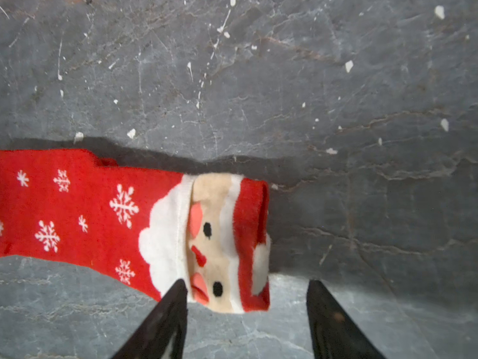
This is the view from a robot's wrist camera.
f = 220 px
Centering the tool tip on the snowflake sock near (x=153, y=227) calls for a sideways translation of 6.1 cm to the left.
Along where the gripper points, the separation between its tips and the snowflake sock near (x=153, y=227) is 4.1 cm.
